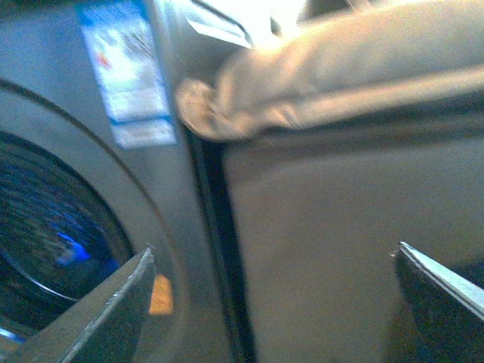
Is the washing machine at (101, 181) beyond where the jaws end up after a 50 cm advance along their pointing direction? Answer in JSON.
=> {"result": false}
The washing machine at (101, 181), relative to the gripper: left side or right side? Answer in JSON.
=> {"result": "left"}
